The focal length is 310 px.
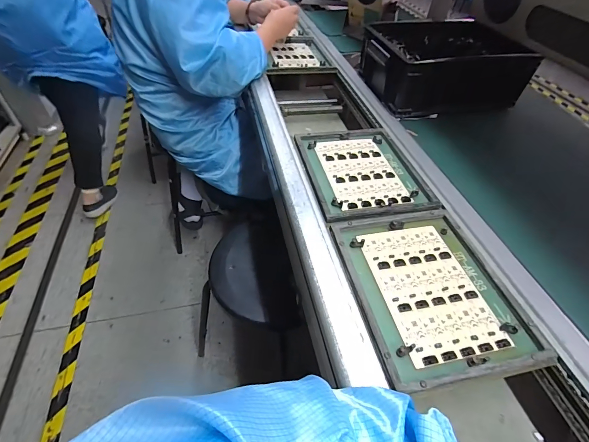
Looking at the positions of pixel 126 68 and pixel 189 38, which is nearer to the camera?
pixel 189 38

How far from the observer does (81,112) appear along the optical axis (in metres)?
1.29

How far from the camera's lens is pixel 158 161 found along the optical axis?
1.54m

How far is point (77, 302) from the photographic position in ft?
3.79

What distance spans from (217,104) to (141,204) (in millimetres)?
740

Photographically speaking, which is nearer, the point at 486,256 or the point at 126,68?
the point at 486,256

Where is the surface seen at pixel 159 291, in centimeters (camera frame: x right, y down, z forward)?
(-51.2, 27.0, 119.4)

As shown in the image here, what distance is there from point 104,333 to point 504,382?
3.797ft

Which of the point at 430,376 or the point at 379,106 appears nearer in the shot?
the point at 430,376

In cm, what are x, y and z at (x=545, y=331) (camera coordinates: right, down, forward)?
(29.9, 13.2, 37.4)

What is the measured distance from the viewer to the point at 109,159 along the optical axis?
5.909ft

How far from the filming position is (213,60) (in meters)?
0.72

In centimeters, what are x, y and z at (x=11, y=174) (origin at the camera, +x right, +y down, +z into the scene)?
(-141.4, -23.1, 156.9)

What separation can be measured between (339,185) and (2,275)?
139.1 centimetres

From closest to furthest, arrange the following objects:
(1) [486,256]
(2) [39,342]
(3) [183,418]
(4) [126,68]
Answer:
(3) [183,418] < (1) [486,256] < (4) [126,68] < (2) [39,342]

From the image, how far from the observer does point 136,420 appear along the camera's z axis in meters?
0.23

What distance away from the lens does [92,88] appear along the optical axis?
4.143 ft

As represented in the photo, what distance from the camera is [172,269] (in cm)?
125.4

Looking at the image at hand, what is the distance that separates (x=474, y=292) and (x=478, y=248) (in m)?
0.08

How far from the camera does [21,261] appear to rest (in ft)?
4.15

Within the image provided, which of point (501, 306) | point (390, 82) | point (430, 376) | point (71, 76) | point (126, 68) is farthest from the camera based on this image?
point (71, 76)

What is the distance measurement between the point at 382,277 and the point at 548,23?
59.4 cm

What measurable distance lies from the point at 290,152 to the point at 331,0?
110.9 cm
